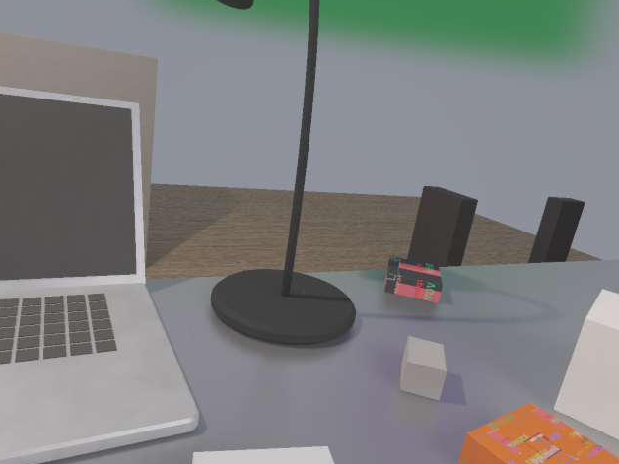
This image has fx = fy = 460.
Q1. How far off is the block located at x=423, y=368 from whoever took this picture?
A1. about 40 centimetres

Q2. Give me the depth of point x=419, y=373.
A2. about 40 centimetres

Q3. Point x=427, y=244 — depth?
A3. about 237 centimetres

